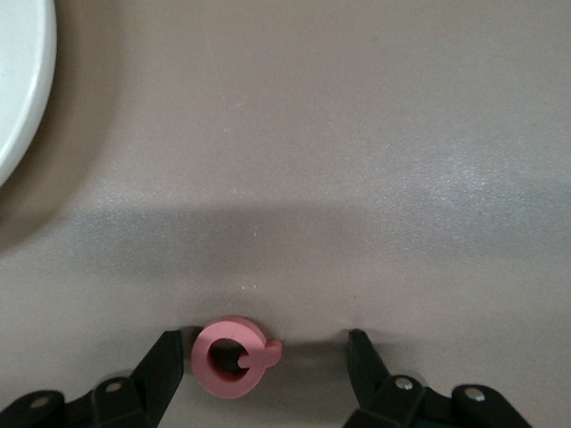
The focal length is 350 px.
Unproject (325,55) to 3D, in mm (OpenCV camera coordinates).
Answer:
(16, -69, 149)

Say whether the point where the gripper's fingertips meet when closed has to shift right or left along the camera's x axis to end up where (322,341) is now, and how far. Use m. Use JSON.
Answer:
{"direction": "right", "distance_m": 0.026}

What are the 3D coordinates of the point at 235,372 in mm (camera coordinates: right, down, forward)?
(-23, 69, 150)

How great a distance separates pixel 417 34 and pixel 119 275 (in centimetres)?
16.8

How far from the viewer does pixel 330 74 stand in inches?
5.85

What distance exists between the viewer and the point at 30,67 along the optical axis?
0.14 metres

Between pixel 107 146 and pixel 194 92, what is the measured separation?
0.05m

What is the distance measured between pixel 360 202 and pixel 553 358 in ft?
0.33

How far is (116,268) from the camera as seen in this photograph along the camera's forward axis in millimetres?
155

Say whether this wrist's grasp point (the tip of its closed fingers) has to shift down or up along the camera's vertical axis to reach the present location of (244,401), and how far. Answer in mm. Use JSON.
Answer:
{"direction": "down", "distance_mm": 22}

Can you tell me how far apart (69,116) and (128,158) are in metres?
0.04

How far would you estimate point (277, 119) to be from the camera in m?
0.15

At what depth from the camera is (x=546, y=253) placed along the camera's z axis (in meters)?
0.14

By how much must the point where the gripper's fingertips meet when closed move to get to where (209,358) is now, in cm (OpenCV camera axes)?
(-2.3, 0.2, -1.6)

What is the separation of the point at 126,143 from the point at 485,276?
0.546 ft

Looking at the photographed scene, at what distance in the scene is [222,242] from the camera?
152 millimetres

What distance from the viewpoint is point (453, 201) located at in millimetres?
144

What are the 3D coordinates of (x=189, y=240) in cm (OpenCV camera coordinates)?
(-4.3, 1.1, 15.3)

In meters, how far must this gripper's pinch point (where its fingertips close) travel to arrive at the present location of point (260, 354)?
0.02

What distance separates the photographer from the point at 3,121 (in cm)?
14.7

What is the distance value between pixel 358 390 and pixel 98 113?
6.37 inches

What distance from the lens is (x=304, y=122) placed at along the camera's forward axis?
0.490 ft
